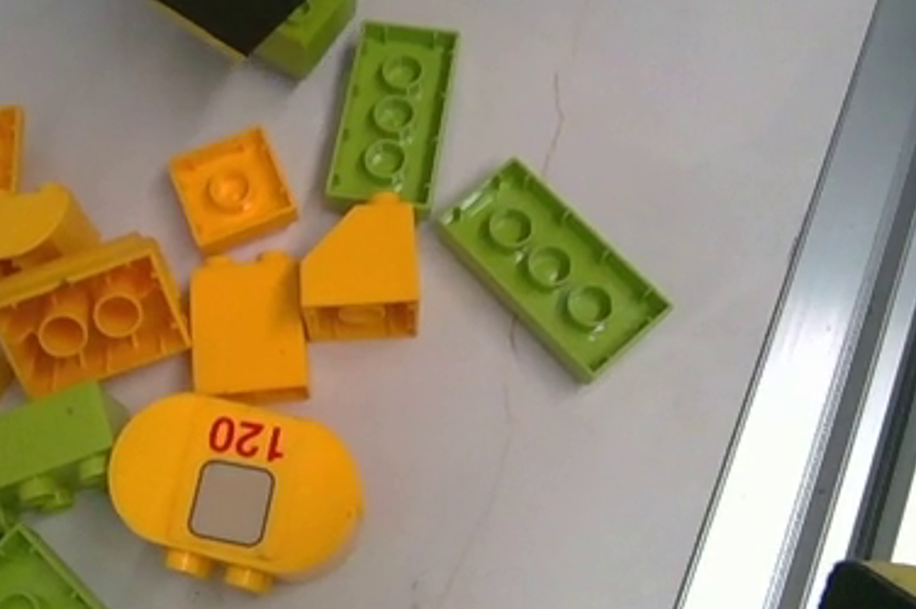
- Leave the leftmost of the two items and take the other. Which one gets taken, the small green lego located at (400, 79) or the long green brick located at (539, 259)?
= the long green brick
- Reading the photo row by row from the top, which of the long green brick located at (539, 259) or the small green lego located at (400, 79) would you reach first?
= the small green lego
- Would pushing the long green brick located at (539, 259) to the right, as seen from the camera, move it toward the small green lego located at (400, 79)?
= no
